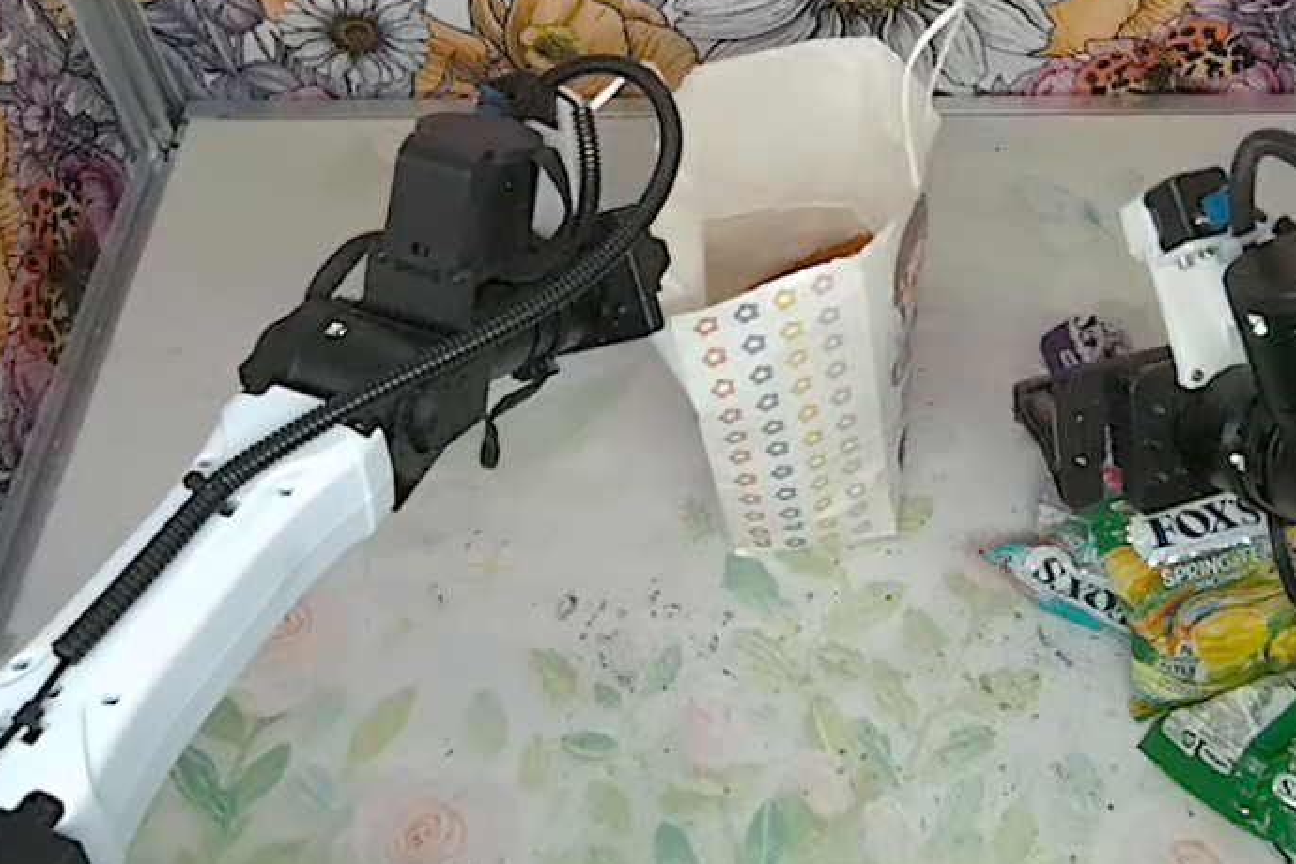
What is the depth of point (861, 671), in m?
0.918
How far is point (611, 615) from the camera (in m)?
0.941
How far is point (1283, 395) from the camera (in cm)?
54.9
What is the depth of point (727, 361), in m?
0.799
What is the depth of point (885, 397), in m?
0.873
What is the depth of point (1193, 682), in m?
0.878
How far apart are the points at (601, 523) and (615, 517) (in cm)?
1.1
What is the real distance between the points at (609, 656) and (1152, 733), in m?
0.346
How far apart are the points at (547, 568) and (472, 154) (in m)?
0.442
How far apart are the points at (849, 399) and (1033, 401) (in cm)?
17.9
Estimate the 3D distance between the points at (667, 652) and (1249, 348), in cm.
50.8
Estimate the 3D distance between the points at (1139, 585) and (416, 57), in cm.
74.7
